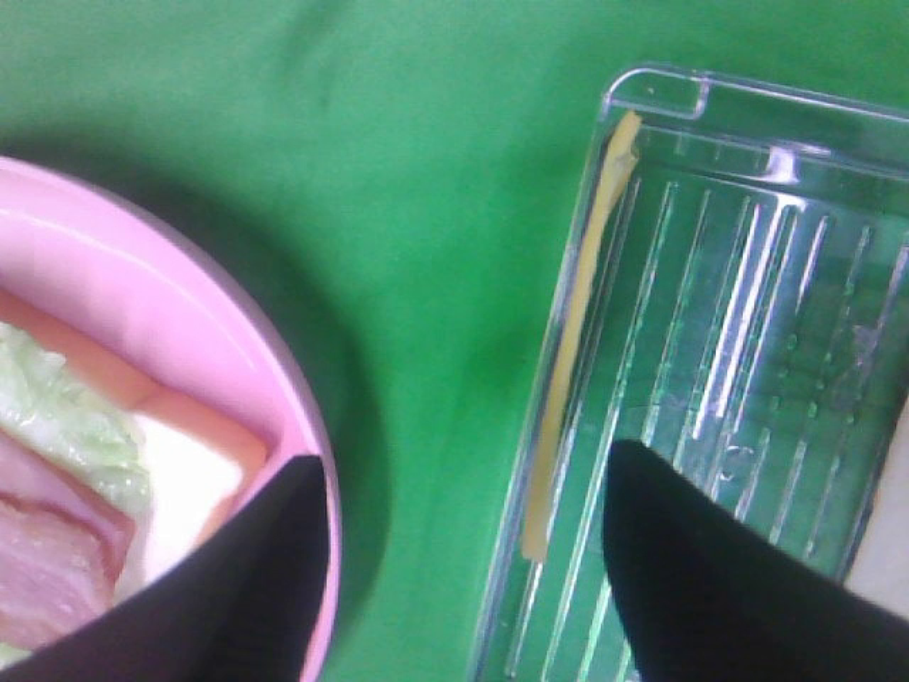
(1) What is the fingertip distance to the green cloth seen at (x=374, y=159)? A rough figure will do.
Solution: About 12 centimetres straight-line.
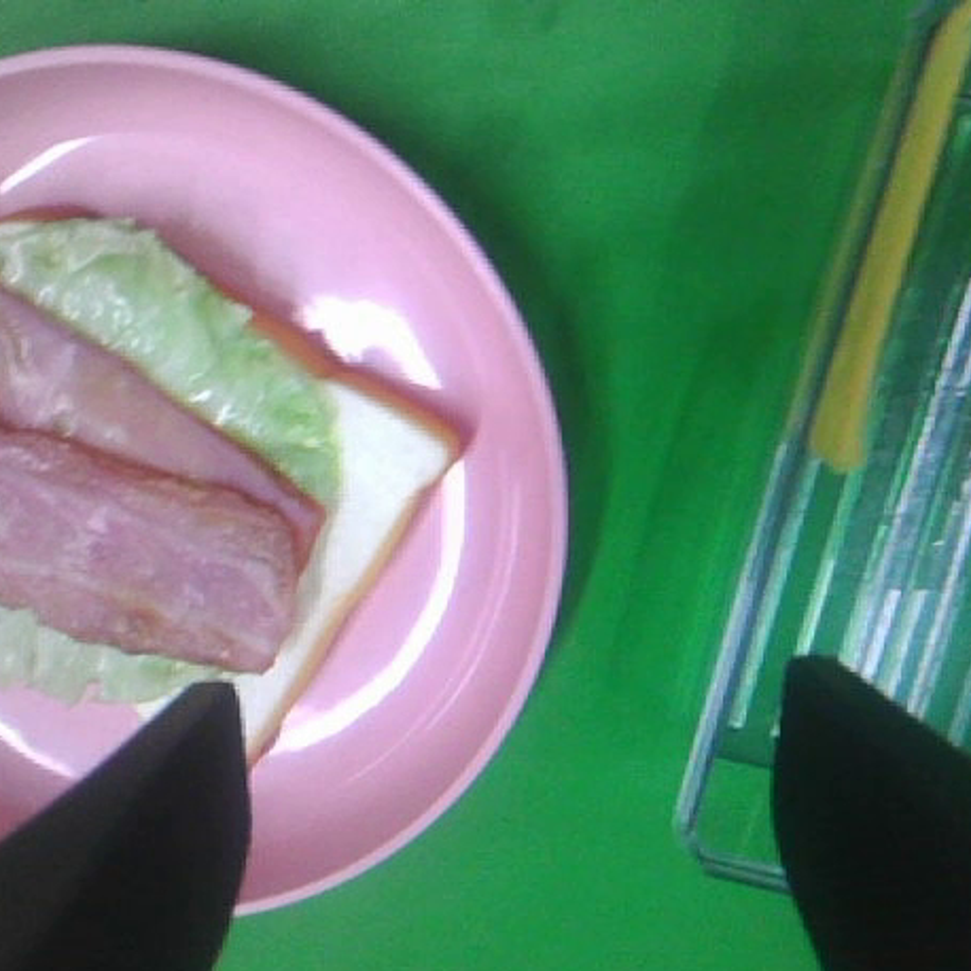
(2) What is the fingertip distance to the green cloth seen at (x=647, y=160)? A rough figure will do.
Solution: About 18 centimetres straight-line.
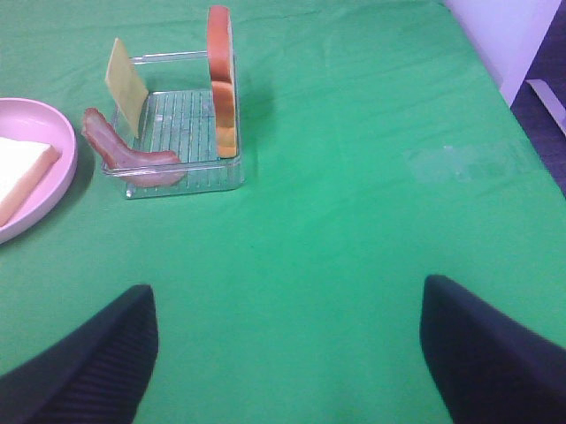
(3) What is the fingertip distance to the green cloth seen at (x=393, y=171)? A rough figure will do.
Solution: About 37 centimetres straight-line.
